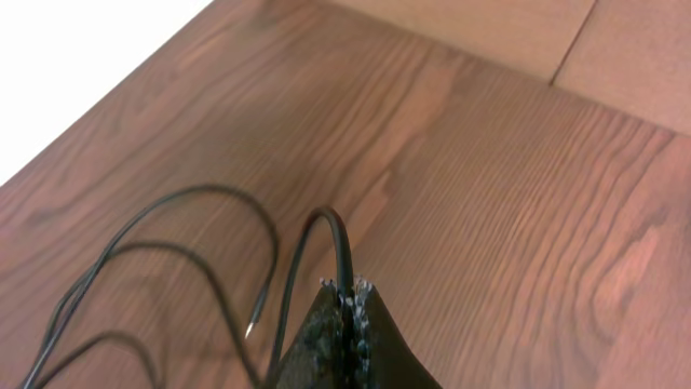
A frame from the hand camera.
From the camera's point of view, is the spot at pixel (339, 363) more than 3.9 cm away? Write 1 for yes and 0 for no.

1

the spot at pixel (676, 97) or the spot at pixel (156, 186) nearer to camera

spot at pixel (676, 97)

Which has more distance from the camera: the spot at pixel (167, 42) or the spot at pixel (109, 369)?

spot at pixel (167, 42)

